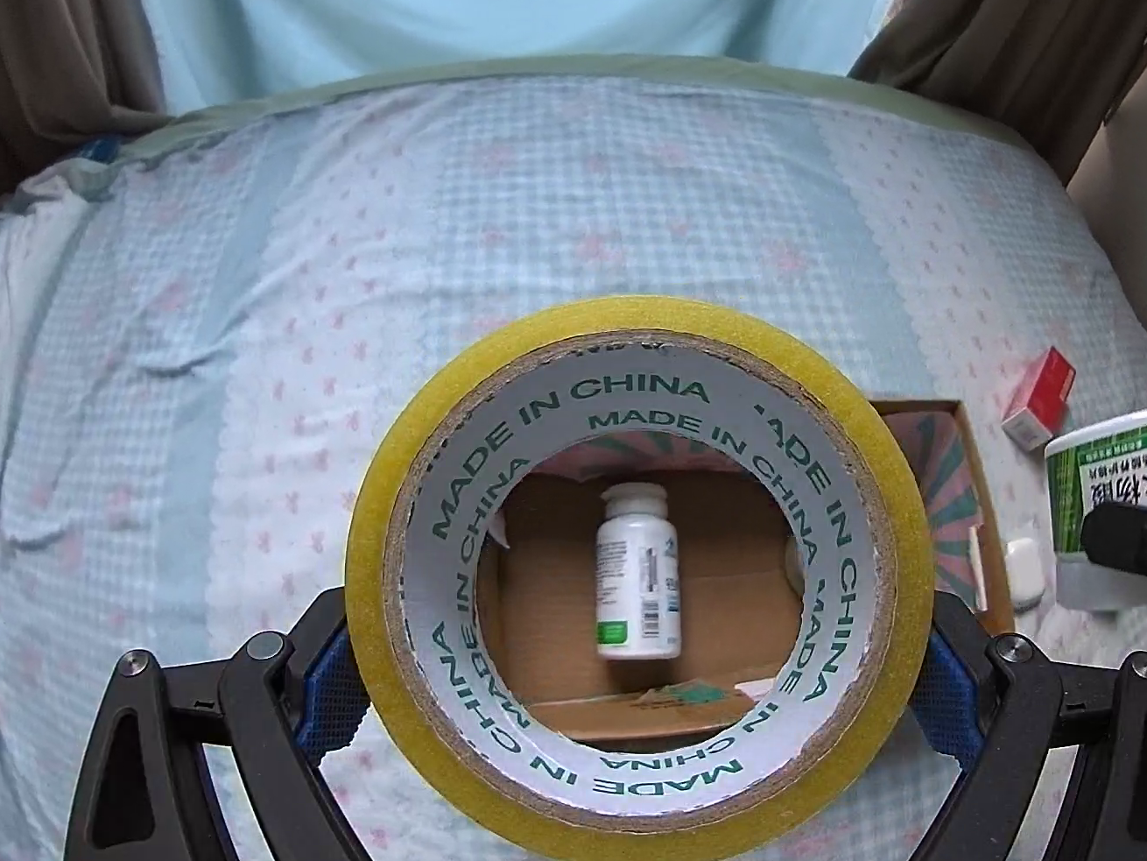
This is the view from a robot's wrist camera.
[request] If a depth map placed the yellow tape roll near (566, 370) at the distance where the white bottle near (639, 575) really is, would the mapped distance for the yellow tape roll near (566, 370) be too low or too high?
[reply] Too high
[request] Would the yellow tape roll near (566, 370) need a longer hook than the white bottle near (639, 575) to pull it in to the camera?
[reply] No
